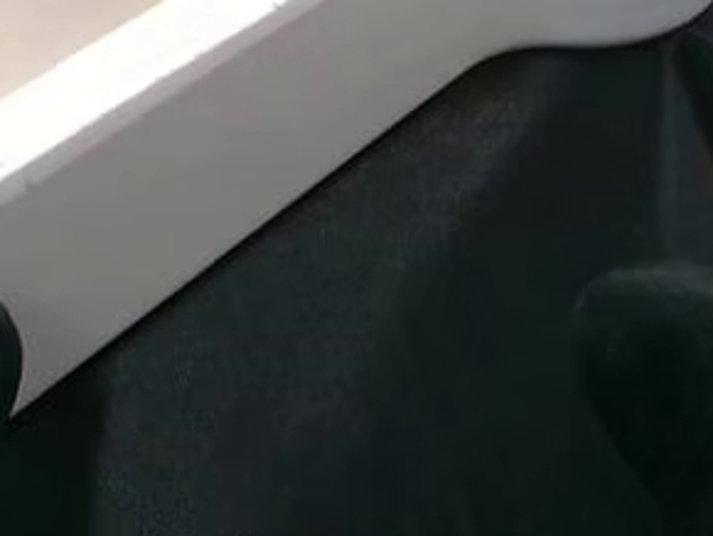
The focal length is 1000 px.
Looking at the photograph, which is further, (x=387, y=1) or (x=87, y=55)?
(x=87, y=55)

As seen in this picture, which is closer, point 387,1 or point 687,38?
point 387,1

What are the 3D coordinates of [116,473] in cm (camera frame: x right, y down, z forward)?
(-2.8, 2.4, 11.3)

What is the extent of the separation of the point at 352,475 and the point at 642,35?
9.1 cm

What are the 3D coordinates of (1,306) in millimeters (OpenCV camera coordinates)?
(-33, 4, 90)

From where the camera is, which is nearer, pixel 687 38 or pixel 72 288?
pixel 72 288

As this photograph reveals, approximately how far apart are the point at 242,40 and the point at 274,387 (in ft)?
0.141

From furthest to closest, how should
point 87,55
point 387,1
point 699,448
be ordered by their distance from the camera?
point 87,55 > point 387,1 > point 699,448

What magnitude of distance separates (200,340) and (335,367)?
1.7cm

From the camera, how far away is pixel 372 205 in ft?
0.467

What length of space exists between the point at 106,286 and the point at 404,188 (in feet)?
0.171

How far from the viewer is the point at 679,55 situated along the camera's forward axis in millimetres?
165

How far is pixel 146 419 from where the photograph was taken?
0.387 ft

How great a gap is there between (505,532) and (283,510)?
0.024m

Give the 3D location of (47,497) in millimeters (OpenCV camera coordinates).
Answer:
(-35, 26, 109)

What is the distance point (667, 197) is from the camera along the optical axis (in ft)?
0.479

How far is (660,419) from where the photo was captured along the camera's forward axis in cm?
8.8

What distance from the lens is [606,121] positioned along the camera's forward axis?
156 mm

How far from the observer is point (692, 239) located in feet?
0.462

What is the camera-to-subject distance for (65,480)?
0.364 feet

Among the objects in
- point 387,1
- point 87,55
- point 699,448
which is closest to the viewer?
point 699,448

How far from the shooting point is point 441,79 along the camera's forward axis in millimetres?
149
